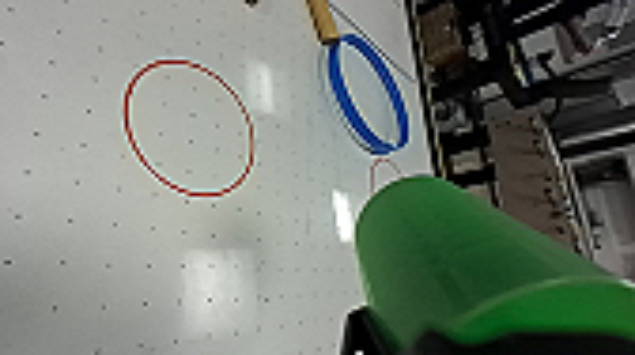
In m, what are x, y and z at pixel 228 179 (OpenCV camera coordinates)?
(-0.081, 0.002, 0.314)

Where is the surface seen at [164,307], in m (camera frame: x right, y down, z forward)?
(-0.110, 0.094, 0.247)

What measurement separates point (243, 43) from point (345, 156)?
196mm

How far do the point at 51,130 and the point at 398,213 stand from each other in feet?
0.73

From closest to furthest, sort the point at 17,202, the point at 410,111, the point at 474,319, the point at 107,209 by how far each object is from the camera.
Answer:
the point at 474,319
the point at 17,202
the point at 107,209
the point at 410,111

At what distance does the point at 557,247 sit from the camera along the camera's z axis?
0.10 meters

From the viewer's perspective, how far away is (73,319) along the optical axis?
20.5 centimetres

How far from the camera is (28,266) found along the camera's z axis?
0.641ft

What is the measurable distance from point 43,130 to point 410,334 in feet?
0.80

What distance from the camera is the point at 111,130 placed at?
24.7 cm

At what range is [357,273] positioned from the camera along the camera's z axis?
0.43 m

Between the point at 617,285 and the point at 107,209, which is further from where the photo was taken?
the point at 107,209

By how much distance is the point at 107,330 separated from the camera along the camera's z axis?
217 millimetres

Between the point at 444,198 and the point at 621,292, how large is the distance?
56 millimetres

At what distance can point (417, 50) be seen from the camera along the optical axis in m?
0.80

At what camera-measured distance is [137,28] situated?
0.923 feet

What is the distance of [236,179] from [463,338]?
0.27 m

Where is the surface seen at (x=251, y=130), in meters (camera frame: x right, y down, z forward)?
(-0.067, -0.048, 0.350)

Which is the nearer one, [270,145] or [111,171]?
[111,171]

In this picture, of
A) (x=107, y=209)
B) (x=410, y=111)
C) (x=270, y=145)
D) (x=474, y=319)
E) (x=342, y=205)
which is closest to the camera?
(x=474, y=319)

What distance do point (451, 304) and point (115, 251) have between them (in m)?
0.22

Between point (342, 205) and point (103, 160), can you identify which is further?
point (342, 205)

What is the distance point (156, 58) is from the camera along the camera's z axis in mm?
288
